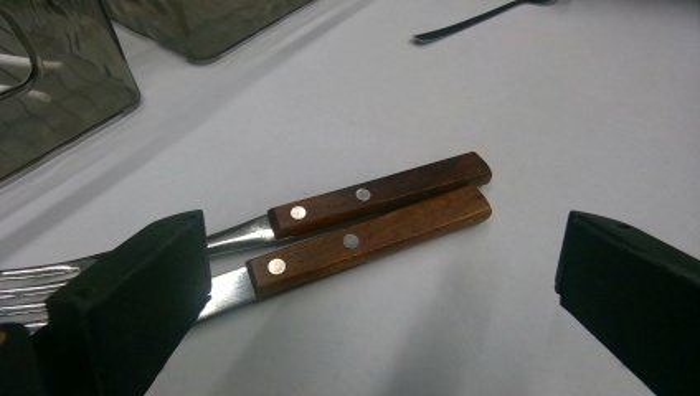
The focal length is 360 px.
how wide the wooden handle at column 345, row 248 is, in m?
0.014 m
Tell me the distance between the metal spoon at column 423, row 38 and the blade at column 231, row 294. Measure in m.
0.203 m
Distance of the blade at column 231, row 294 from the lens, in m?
0.121 m
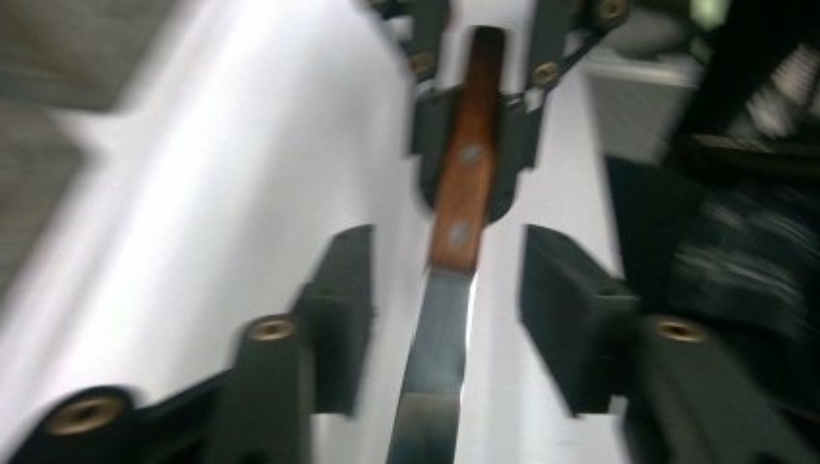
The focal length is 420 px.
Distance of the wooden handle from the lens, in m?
0.126 m
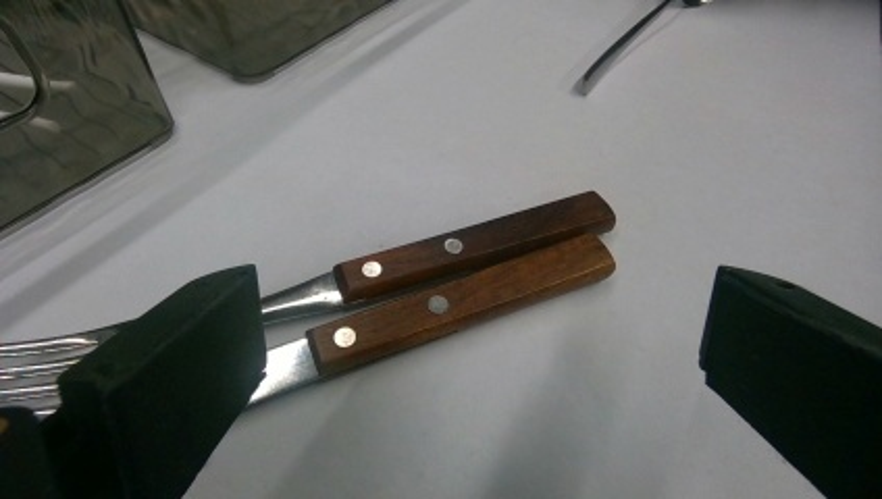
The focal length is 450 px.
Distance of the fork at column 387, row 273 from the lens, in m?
0.137 m
